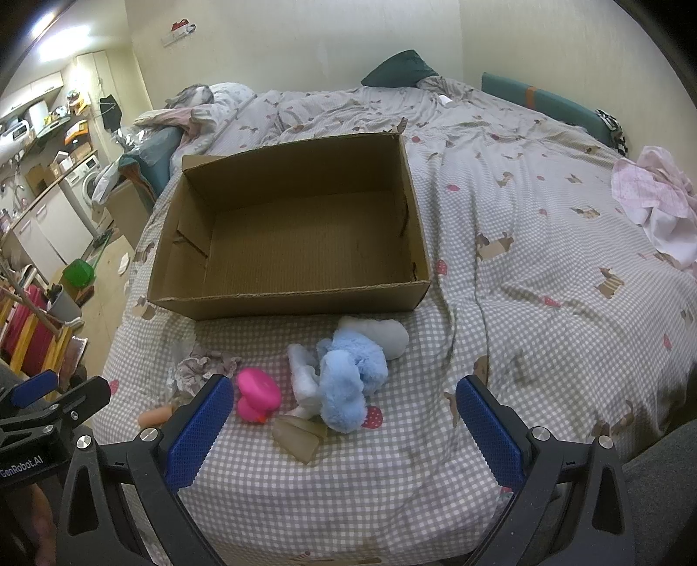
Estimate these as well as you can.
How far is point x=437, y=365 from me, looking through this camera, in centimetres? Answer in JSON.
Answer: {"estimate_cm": 22.7}
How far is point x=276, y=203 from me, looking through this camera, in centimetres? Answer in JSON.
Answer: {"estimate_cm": 36.7}
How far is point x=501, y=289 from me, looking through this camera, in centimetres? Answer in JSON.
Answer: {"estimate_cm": 29.4}
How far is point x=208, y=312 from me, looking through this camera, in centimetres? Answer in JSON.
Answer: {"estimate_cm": 26.9}
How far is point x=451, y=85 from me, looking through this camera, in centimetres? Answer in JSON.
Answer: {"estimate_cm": 107.9}
